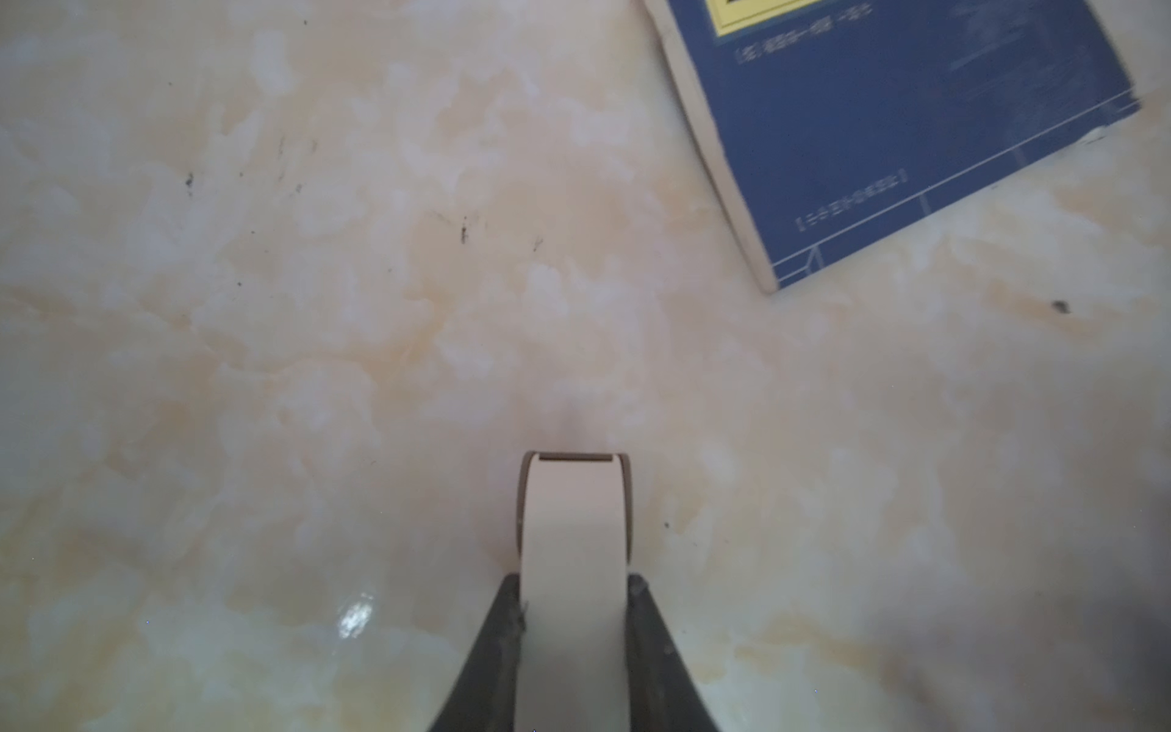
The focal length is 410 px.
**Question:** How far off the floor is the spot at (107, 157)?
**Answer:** 0.000 m.

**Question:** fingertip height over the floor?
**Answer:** 0.041 m.

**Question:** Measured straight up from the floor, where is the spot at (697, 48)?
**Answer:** 0.021 m.

